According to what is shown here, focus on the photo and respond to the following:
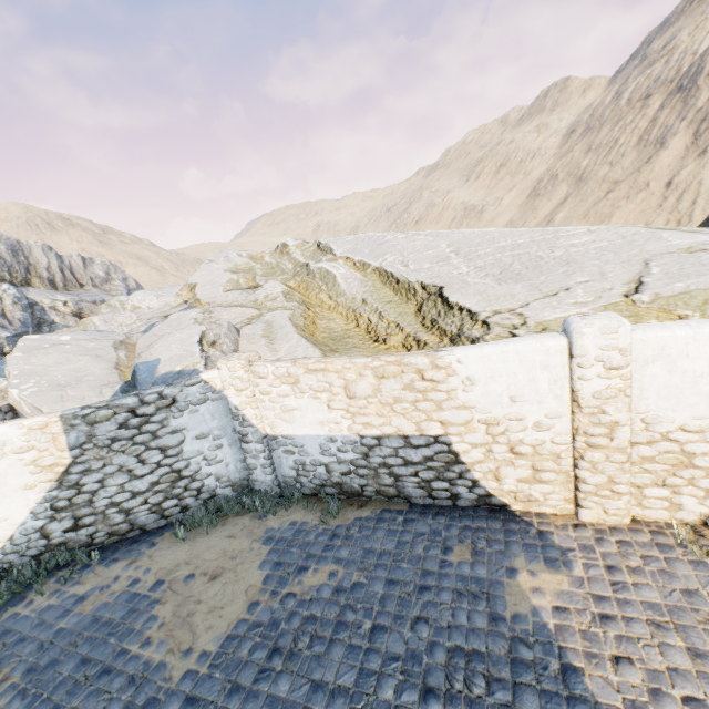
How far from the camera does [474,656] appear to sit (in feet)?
13.6

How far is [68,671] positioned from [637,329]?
9.17 metres

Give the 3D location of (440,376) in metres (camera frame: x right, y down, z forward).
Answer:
(1.44, 0.36, 5.93)

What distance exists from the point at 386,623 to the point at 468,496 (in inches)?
101

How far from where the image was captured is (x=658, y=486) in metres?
5.29

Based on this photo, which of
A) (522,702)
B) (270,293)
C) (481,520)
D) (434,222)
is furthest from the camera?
(434,222)

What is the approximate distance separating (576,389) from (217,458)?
22.9 feet

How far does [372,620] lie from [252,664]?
63.8 inches

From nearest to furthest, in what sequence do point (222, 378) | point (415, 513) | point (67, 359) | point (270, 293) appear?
point (415, 513), point (222, 378), point (67, 359), point (270, 293)

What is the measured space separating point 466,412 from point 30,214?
8338 cm

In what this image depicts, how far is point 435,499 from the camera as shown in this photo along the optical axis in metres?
6.66

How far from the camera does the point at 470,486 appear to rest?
251 inches

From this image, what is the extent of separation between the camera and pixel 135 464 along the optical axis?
7316mm

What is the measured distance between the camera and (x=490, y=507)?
6.36 metres

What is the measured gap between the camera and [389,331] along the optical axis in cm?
1021

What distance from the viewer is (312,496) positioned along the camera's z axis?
301 inches

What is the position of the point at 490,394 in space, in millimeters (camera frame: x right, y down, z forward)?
(2195, 654, 5734)

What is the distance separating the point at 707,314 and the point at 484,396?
5106 millimetres

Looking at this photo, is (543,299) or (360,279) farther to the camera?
(360,279)

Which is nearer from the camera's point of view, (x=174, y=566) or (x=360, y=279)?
(x=174, y=566)

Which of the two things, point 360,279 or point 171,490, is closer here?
point 171,490

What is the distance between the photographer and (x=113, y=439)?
711 cm

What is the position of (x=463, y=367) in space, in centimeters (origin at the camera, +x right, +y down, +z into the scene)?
(177, 21, 575)
